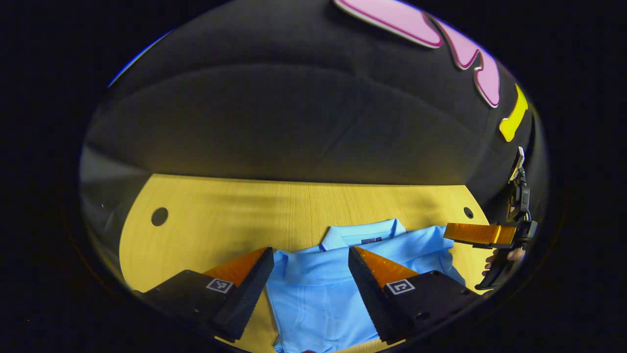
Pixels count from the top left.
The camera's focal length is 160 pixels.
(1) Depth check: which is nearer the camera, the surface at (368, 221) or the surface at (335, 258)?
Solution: surface at (335, 258)
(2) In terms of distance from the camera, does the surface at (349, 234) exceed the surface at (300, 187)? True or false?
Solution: False.
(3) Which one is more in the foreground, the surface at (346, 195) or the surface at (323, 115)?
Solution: surface at (323, 115)
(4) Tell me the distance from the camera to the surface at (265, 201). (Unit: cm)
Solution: 29.8
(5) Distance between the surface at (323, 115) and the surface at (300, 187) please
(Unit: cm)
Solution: 20.4
